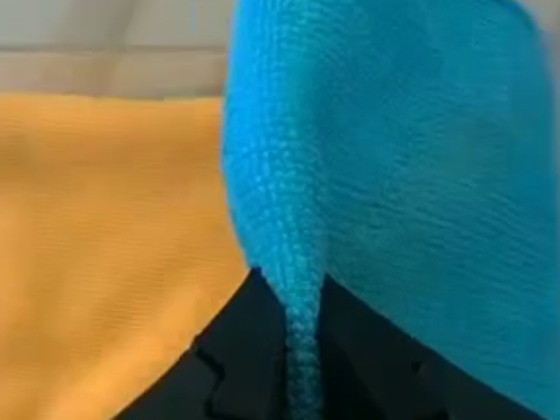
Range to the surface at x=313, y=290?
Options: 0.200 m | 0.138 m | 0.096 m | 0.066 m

0.096 m

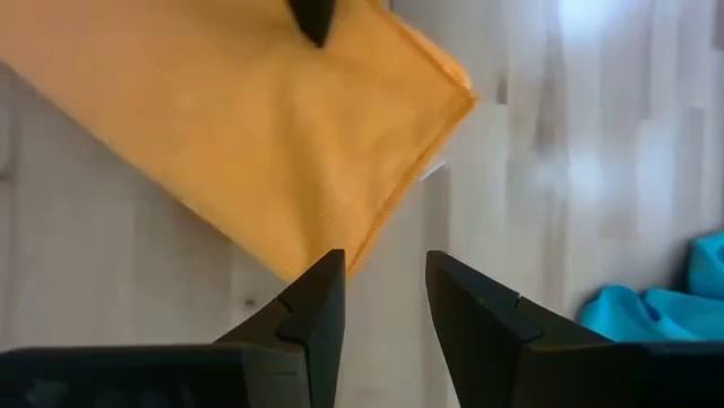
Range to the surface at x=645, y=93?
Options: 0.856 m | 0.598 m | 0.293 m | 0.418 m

0.293 m

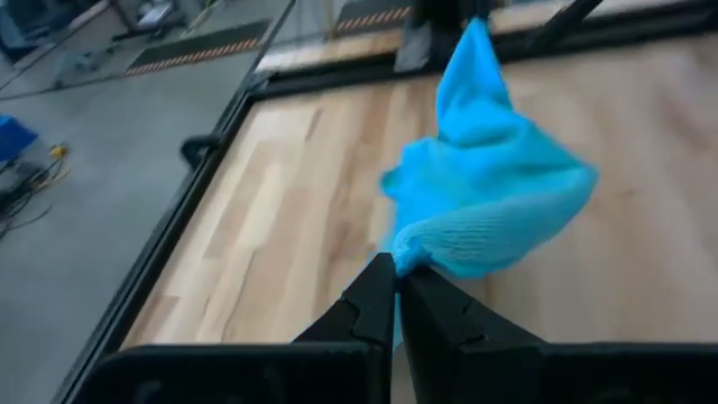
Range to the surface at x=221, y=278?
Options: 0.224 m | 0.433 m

0.433 m

